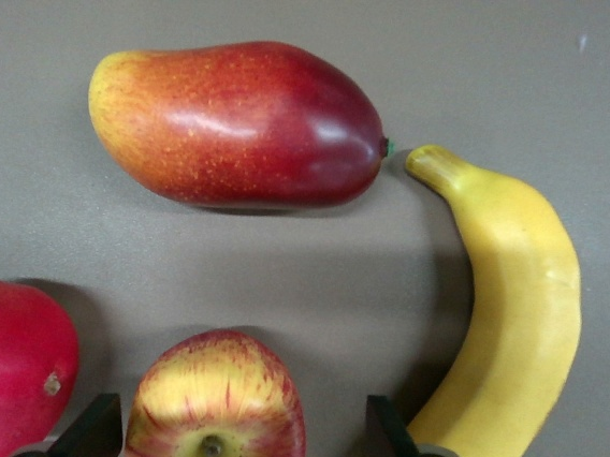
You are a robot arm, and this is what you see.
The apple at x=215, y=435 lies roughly 2.1 cm from the fingertips.
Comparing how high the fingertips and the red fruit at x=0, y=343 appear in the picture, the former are lower.
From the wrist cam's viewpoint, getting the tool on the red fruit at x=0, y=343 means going up.
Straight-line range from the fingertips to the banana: 10.6 cm.
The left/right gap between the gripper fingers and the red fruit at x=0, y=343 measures 8.4 cm left.
